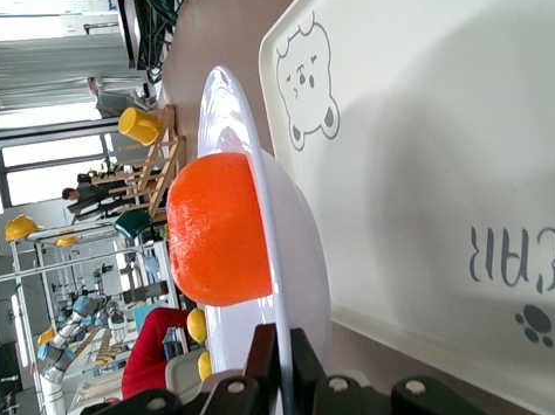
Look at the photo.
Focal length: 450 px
How far away from the viewer does the point at column 336, row 278 sit? I need it in centimeters.
Approx. 39.7 cm
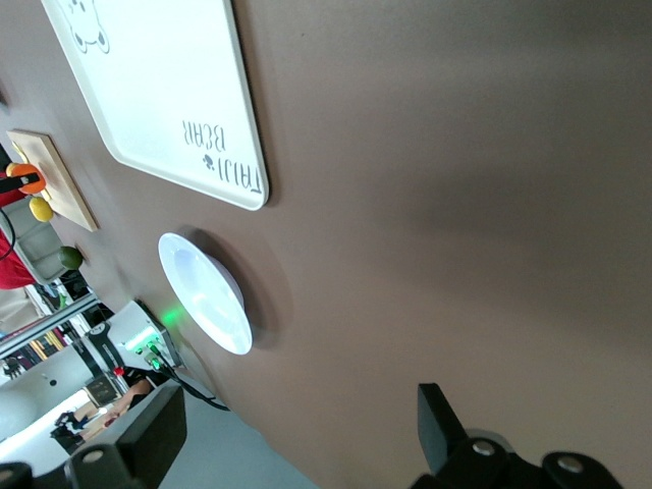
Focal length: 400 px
How far away from the viewer does the point at column 268, row 74 sit? I need it in centimeters.
Approx. 32.8 cm
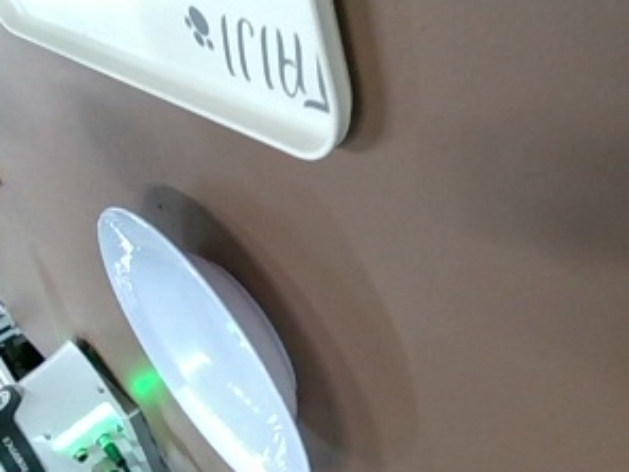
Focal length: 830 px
How far away from the viewer does the point at column 171, row 349 sit? I need it in centimeters.
Approx. 60.0 cm
